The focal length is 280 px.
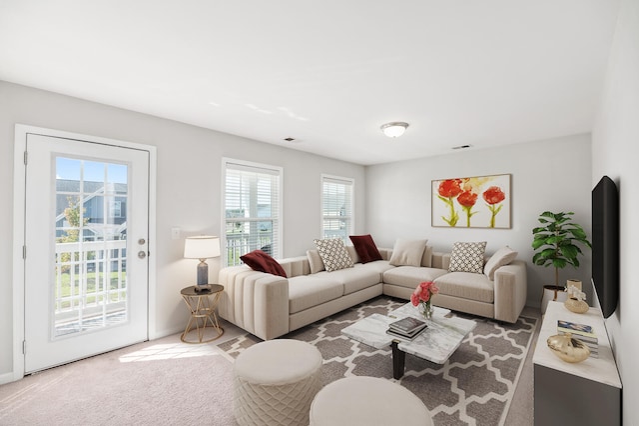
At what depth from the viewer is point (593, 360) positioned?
1.66 m

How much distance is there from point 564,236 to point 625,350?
107 inches

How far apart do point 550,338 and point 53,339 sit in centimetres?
387

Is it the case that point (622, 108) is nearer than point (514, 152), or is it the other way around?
point (622, 108)

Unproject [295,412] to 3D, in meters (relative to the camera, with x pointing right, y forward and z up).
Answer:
(-0.15, 1.67, -1.18)

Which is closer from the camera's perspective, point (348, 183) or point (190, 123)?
point (190, 123)

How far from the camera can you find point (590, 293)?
3.69 m

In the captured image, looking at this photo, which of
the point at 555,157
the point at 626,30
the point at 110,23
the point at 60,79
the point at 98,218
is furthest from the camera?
the point at 555,157

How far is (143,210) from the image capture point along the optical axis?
2998 mm

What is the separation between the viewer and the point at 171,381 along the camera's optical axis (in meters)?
2.31

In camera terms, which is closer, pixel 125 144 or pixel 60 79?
pixel 60 79

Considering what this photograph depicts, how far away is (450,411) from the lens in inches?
76.3

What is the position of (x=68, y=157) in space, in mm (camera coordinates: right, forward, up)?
(-2303, 2586, 508)

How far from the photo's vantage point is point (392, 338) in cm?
231

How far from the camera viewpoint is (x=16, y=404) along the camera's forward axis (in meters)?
2.03

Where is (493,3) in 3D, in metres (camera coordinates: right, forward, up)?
(0.90, 1.46, 1.08)

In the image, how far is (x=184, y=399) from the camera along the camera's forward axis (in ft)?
6.85

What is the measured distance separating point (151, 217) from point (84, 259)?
68 cm

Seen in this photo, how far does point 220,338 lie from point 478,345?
273 centimetres

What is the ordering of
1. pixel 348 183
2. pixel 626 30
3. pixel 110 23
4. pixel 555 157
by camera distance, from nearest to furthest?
pixel 626 30, pixel 110 23, pixel 555 157, pixel 348 183

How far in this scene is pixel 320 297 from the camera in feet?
11.1

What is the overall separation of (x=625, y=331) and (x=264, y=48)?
102 inches

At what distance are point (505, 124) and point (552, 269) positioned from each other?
2214 millimetres
